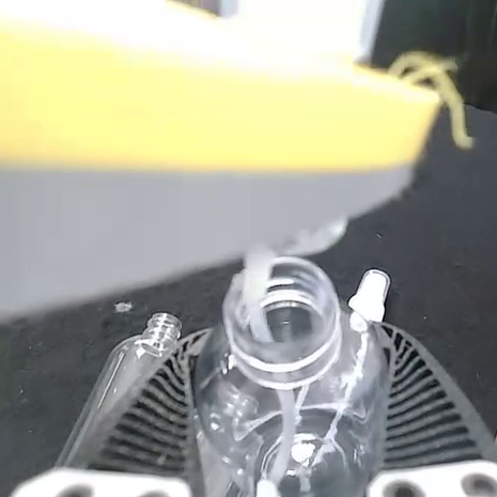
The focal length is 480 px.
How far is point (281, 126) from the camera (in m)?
0.08
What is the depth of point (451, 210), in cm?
34.5
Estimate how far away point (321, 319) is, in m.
0.10
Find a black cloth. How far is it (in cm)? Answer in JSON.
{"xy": [466, 245], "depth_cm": 32.5}
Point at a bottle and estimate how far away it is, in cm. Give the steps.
Position in the image: (291, 405)
Edges: (195, 384), (388, 384)
Size in the image = 388 − 195 = 193 px
Real size ≈ 4.2 cm
Depth = focal length × real size ÷ size in the image = 480 × 4.2 ÷ 193 = 10.4 cm
